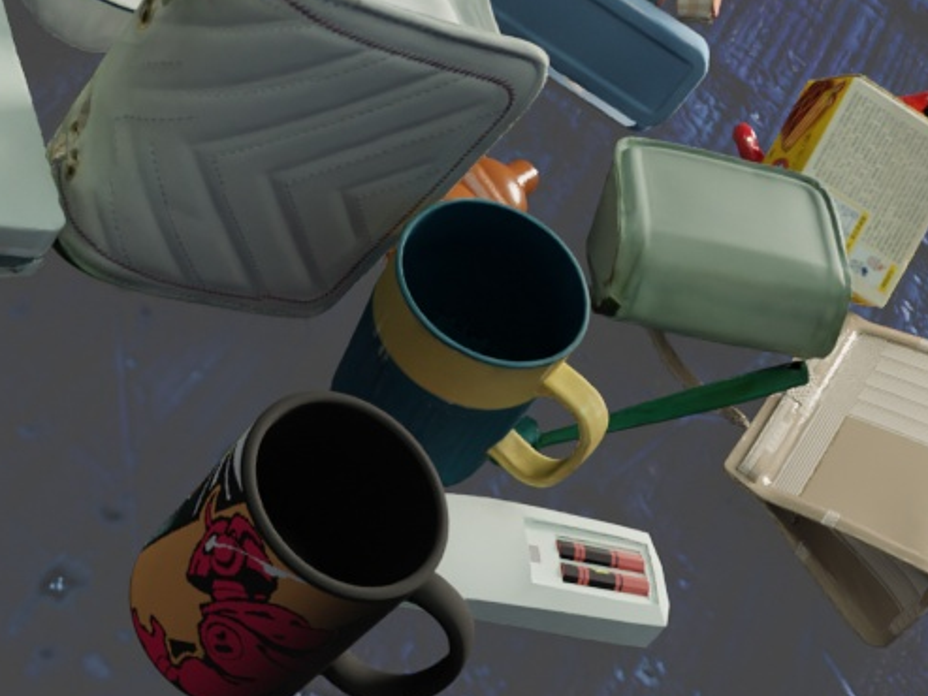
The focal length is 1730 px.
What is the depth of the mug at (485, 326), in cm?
72.3
